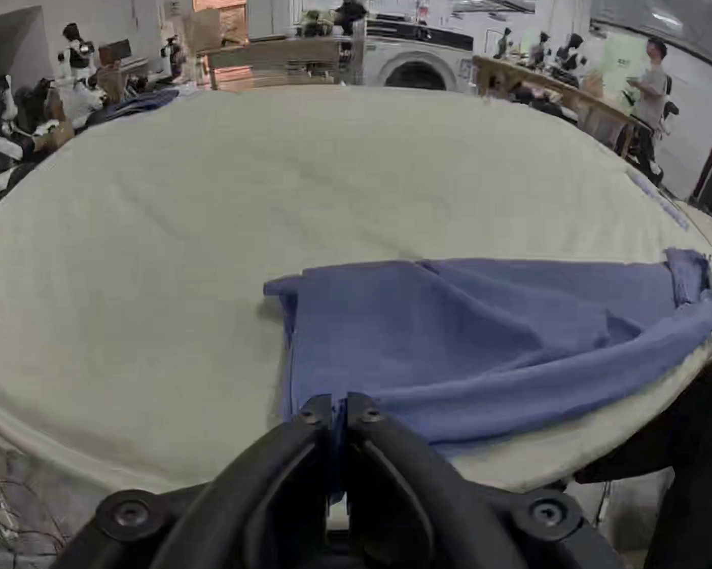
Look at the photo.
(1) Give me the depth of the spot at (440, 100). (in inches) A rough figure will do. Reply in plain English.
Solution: Looking through the camera, the spot at (440, 100) is about 31 inches away.
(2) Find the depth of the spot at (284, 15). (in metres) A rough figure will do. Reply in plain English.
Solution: The spot at (284, 15) lies at roughly 3.82 metres from the camera.
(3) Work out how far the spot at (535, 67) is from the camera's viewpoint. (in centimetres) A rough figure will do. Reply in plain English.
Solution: The spot at (535, 67) lies at roughly 351 centimetres from the camera.
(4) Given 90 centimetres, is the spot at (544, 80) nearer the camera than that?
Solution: no
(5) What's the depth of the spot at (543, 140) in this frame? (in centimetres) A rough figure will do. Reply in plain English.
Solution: From the lens, the spot at (543, 140) is about 62 centimetres away.
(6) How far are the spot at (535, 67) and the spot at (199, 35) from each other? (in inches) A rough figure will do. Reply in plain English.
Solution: The distance from the spot at (535, 67) to the spot at (199, 35) is 213 inches.
